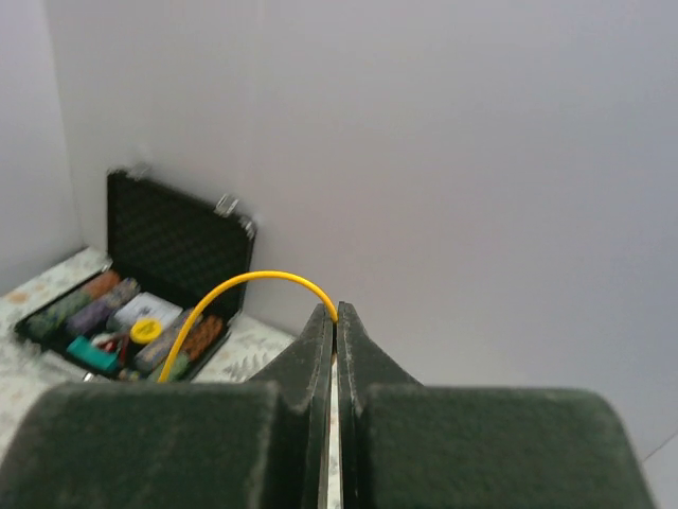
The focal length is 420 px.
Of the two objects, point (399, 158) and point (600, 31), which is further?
point (399, 158)

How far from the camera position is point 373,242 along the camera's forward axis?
0.674m

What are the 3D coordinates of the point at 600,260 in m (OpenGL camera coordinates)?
(0.363, -0.002, -0.574)

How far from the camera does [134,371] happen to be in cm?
65.1

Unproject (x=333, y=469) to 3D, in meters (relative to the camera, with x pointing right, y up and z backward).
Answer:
(-0.001, -0.050, -0.099)

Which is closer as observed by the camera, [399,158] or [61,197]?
[399,158]

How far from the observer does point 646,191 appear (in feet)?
1.686

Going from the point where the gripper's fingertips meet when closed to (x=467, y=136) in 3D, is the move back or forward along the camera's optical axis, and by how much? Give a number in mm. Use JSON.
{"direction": "forward", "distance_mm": 399}

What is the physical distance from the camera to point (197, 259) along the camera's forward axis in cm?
77.3

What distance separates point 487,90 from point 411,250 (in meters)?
0.254

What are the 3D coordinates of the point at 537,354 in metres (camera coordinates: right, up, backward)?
(0.328, -0.158, -0.684)

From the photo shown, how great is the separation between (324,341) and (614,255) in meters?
0.597

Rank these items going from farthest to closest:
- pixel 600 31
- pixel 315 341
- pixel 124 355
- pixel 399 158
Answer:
pixel 124 355 > pixel 399 158 > pixel 600 31 > pixel 315 341

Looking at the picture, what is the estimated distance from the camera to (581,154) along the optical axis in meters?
0.516

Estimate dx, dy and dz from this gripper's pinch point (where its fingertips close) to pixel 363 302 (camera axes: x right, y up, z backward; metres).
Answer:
(0.045, -0.058, -0.594)

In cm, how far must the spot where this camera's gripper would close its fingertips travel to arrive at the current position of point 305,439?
10.0

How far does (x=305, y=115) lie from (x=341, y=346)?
0.556 m

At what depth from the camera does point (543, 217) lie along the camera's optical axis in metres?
0.570

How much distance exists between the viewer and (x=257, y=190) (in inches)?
27.39

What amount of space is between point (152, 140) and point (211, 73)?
18.1 cm

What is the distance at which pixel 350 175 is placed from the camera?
62.9cm

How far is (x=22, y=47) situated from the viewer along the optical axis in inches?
25.93

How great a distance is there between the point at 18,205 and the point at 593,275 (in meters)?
0.979

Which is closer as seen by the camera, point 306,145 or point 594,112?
point 594,112

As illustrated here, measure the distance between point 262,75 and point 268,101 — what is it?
36mm

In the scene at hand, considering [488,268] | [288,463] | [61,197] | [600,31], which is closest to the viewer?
[288,463]

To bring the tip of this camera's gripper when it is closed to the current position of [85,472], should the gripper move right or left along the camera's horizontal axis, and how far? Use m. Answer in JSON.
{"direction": "left", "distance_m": 0.017}
